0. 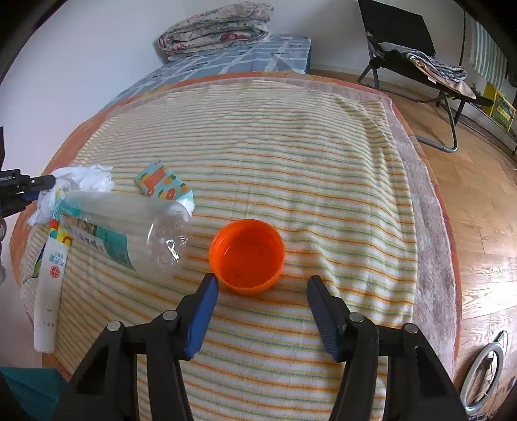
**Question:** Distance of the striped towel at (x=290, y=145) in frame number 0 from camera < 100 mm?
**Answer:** Nope.

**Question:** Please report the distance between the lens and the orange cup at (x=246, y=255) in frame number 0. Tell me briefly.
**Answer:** 129 mm, roughly.

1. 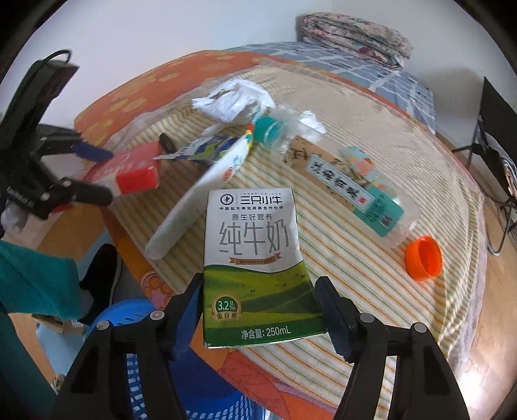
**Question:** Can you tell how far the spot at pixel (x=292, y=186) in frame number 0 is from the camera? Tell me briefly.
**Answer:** The camera is 167 mm from the spot at pixel (x=292, y=186) in frame number 0.

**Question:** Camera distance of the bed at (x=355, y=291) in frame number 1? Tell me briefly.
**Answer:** The camera is 155 mm from the bed at (x=355, y=291) in frame number 1.

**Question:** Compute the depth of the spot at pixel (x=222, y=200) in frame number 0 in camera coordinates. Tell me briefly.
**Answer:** It's 165 mm away.

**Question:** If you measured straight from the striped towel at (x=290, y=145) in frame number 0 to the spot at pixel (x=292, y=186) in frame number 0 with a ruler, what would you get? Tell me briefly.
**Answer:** 54 mm or so.

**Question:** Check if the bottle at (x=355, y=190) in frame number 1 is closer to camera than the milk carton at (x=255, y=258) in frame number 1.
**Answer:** Nope.

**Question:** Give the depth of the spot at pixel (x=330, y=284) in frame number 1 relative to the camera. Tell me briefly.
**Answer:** Roughly 97 mm.

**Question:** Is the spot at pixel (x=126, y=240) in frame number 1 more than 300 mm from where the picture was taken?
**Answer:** Nope.

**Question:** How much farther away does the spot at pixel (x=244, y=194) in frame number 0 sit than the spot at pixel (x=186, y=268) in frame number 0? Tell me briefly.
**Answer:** The spot at pixel (x=244, y=194) in frame number 0 is farther by 28 mm.

